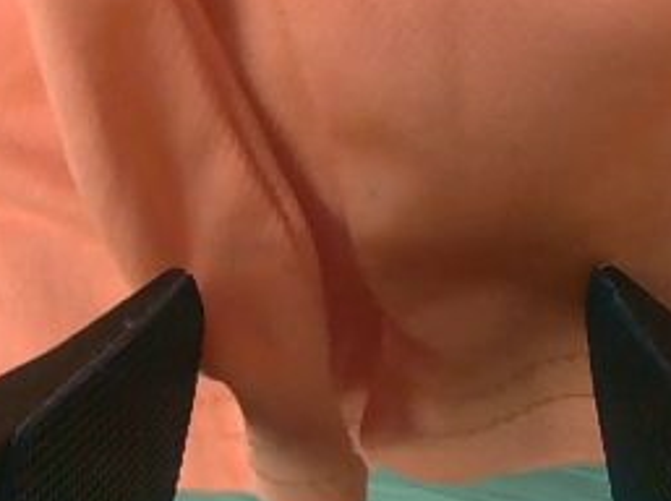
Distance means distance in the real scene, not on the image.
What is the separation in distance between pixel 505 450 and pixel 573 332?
0.027 metres

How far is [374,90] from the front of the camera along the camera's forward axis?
13.9cm

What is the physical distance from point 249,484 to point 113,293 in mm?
43

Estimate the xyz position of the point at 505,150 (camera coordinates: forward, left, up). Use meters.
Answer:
(0.137, -0.023, 0.014)

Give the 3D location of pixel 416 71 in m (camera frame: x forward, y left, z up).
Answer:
(0.135, -0.011, 0.024)

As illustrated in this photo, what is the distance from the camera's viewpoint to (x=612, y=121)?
0.132m

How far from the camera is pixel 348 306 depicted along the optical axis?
0.165 metres

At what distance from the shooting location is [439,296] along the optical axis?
0.157m

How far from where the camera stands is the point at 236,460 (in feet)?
0.624

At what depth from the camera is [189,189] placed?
15.8cm

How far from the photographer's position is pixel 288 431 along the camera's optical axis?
173mm

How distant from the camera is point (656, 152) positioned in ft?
0.434

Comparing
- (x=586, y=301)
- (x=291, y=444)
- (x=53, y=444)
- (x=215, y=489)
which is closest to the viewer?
(x=53, y=444)

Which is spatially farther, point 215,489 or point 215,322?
point 215,489

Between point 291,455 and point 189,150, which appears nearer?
point 189,150

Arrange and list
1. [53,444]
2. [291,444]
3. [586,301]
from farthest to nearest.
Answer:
[291,444] > [586,301] > [53,444]

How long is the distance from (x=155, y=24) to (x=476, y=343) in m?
0.068

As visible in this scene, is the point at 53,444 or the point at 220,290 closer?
the point at 53,444

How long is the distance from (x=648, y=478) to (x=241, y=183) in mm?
74

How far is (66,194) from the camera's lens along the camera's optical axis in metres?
0.171

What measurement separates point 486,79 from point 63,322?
0.094 meters

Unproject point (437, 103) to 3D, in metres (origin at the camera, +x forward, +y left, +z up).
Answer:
(0.136, -0.014, 0.020)

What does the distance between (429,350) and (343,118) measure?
4.1cm
